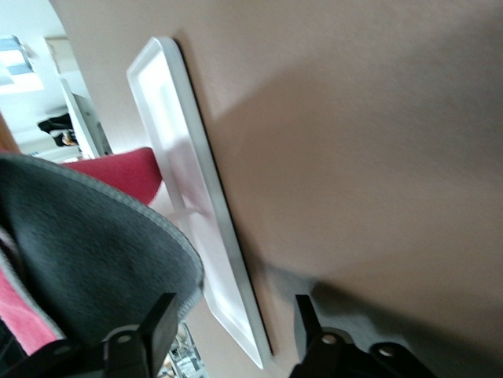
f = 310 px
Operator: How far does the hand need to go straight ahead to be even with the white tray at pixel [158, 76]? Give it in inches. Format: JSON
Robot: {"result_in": 2.1}
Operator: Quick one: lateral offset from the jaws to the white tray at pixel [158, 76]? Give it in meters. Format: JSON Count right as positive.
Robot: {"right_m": -0.055}
